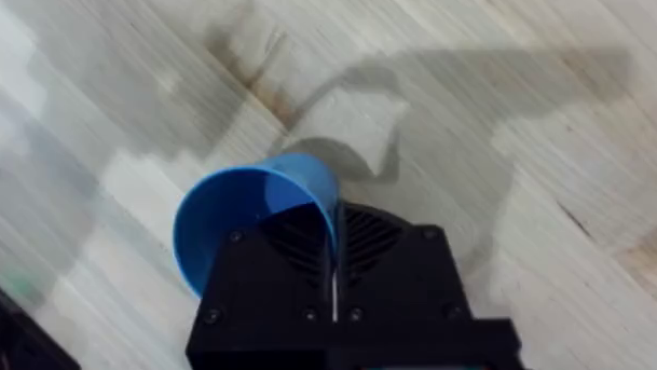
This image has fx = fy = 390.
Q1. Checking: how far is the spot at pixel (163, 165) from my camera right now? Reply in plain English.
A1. 0.293 m from the camera.

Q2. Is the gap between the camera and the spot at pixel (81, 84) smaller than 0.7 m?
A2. Yes

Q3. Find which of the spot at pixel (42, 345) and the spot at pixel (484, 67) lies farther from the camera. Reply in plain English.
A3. The spot at pixel (42, 345), it's more distant.

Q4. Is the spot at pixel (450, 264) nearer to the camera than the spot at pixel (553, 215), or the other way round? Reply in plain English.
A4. The spot at pixel (450, 264) is closest.

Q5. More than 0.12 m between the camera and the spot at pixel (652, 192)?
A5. Yes

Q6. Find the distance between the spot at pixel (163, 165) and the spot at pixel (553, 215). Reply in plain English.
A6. The distance is about 0.272 m.

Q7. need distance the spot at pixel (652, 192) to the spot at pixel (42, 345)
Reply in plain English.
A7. About 0.478 m apart.

